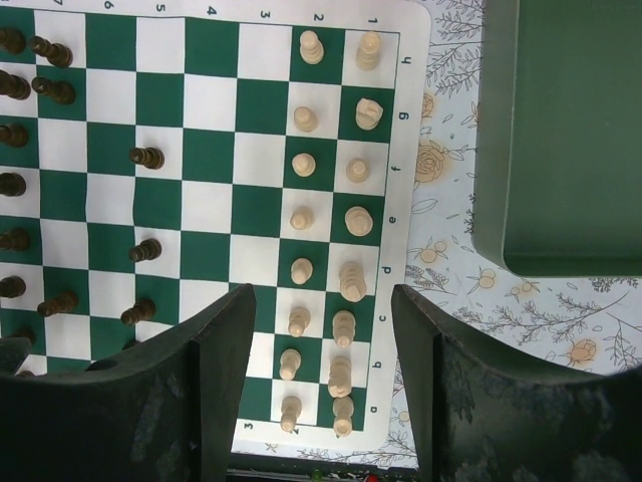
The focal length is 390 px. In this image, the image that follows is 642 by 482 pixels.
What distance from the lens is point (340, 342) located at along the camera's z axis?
26.1 cm

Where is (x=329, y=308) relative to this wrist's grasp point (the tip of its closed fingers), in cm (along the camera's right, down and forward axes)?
(0.5, 2.9, 14.8)

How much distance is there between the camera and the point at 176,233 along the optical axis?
0.964ft

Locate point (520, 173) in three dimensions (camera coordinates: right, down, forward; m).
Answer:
(0.138, -0.051, 0.277)

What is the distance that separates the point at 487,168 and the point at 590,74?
0.101 meters

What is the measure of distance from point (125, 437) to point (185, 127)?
0.262 meters

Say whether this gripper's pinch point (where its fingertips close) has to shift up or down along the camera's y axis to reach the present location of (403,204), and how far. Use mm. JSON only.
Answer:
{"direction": "up", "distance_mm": 49}

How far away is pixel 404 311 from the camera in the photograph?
0.432 ft

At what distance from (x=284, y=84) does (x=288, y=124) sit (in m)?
0.027

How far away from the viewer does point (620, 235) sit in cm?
28.0

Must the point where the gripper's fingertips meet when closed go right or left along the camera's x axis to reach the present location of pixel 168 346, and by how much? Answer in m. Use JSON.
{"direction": "left", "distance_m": 0.033}

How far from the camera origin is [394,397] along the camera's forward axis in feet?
1.007

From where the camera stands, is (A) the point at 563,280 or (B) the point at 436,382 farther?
(A) the point at 563,280

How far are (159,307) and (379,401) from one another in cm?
18.6

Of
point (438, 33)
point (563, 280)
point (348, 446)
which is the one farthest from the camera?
point (348, 446)

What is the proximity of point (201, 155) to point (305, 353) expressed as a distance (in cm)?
16.8

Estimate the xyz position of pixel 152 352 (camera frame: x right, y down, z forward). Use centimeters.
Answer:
(-3.7, 2.3, 8.4)

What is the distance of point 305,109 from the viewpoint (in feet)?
0.833

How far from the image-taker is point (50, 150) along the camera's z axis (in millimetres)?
290

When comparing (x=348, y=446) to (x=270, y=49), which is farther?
(x=348, y=446)

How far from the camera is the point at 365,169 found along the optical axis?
0.792ft

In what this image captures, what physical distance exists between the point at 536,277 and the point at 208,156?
232mm

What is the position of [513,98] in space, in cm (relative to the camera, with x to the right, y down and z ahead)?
(10.5, -8.1, 21.6)

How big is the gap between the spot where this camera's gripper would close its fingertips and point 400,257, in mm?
152

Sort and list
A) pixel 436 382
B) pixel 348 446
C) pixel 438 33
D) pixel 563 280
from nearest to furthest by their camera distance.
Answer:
pixel 436 382 < pixel 438 33 < pixel 563 280 < pixel 348 446

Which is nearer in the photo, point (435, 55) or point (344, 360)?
point (435, 55)

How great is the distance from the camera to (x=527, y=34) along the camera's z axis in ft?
0.867
